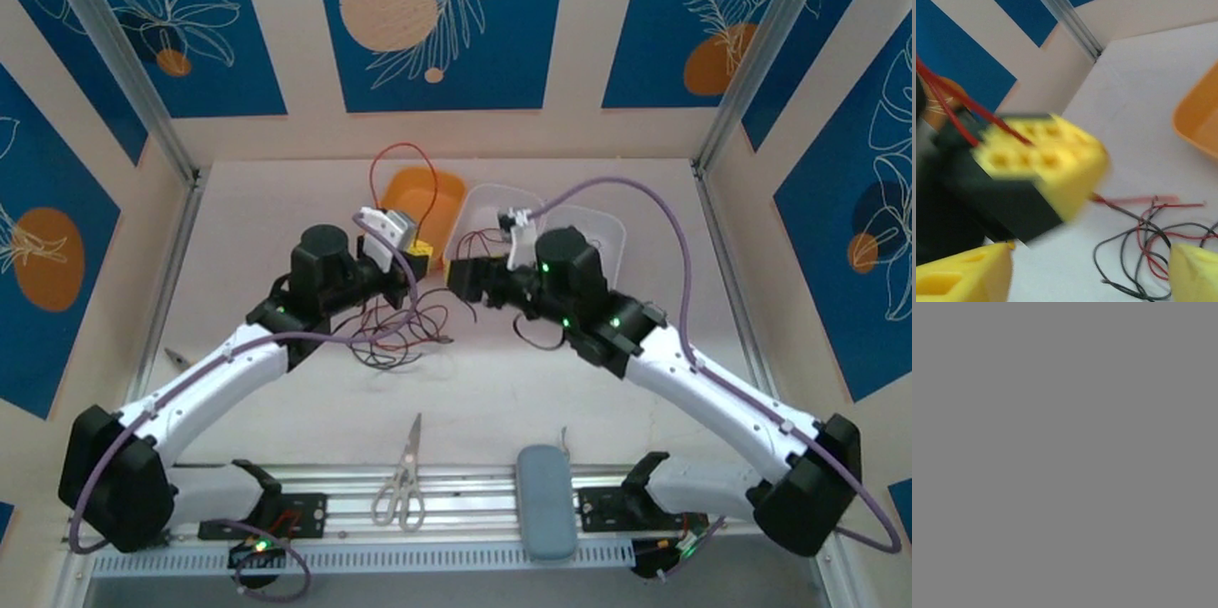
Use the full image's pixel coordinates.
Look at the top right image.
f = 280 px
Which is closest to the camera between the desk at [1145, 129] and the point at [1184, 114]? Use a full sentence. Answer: In the comparison between the desk at [1145, 129] and the point at [1184, 114], the closer to the camera is the point at [1184, 114].
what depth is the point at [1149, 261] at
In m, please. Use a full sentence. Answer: In this image, the depth of the point at [1149, 261] is roughly 0.375 meters.
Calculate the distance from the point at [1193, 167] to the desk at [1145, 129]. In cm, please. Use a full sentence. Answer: The straight-line distance between the point at [1193, 167] and the desk at [1145, 129] is 13.6 centimeters.
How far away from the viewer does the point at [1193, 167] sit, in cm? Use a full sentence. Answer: The z-distance from the camera to the point at [1193, 167] is 40.8 centimeters.
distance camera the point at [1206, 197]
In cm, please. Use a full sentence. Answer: From the viewpoint of this photo, the point at [1206, 197] is 37.0 centimeters away.
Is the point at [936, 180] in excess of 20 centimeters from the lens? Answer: nope
